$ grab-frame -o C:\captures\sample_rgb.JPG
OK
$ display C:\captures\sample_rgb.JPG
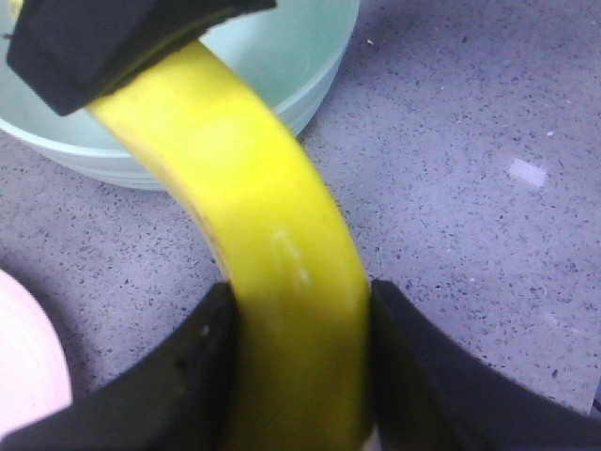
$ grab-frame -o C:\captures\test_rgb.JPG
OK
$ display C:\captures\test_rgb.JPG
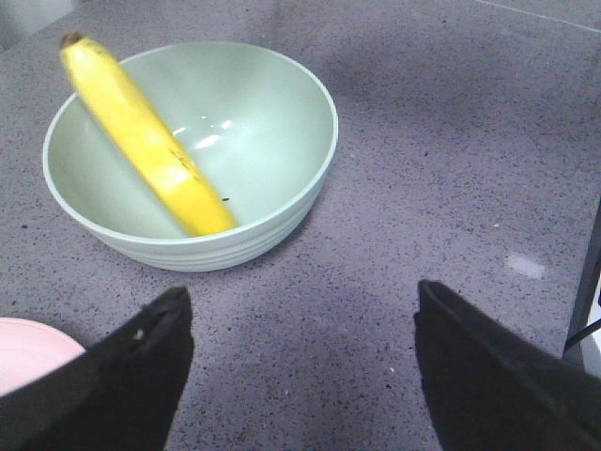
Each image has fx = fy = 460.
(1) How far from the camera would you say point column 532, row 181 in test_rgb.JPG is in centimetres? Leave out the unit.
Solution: 41.2
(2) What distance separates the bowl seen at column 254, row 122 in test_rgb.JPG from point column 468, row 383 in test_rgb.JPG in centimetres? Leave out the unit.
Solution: 34.7
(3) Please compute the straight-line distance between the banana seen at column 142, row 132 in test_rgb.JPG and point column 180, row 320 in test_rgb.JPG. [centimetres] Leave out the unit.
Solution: 22.6
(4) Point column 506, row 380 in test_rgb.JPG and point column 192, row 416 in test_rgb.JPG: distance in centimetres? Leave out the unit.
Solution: 26.1
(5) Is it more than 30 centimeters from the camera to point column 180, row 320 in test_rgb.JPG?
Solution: No.
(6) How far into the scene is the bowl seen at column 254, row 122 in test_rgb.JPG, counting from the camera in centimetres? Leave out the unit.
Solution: 40.8
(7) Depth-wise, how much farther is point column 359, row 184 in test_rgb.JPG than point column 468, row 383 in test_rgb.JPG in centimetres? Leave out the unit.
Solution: 32.3
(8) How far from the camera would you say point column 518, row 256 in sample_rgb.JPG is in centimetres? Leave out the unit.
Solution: 26.6
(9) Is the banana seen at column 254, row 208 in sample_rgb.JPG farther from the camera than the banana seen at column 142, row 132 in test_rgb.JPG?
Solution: No.
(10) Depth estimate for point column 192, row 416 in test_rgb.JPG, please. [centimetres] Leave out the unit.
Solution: 28.9
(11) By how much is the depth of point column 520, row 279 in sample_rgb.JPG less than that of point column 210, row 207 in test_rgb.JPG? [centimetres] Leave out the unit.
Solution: 5.2
